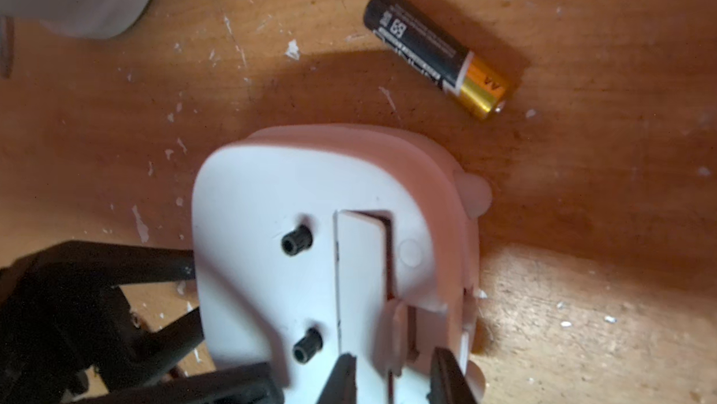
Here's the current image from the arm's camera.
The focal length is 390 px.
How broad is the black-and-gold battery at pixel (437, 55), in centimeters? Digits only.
1.3

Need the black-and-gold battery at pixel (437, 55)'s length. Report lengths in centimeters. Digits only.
4.9

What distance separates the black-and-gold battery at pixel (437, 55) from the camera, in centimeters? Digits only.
11.1

